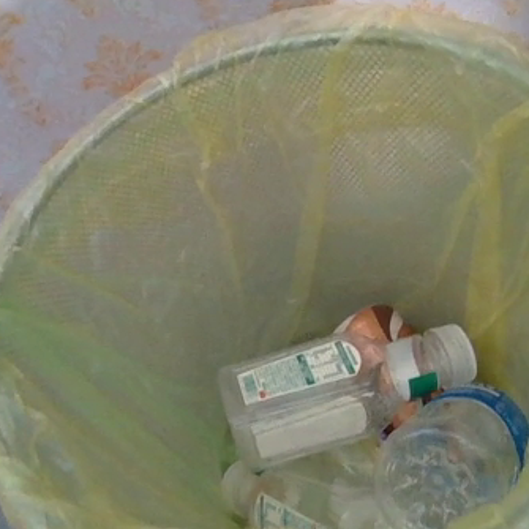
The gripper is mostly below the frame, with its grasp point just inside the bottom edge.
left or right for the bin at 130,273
From what I can see, left.
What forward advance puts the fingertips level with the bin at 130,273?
Still 25.1 cm.
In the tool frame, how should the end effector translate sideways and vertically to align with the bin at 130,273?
It's 6.8 cm left and 7.7 cm down.
